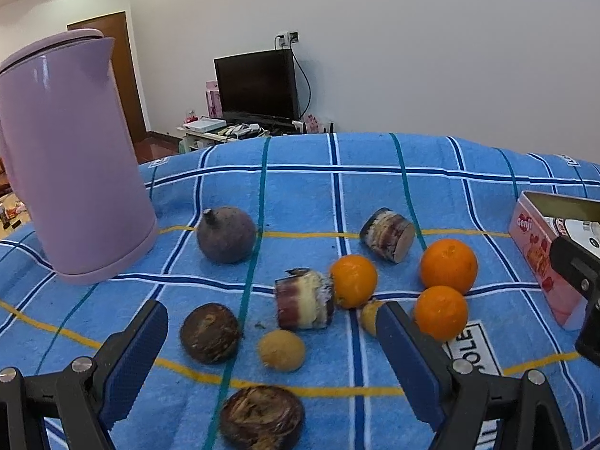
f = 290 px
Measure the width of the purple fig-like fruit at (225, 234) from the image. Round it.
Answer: around 5 cm
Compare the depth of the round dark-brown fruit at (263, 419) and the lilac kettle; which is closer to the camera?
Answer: the round dark-brown fruit
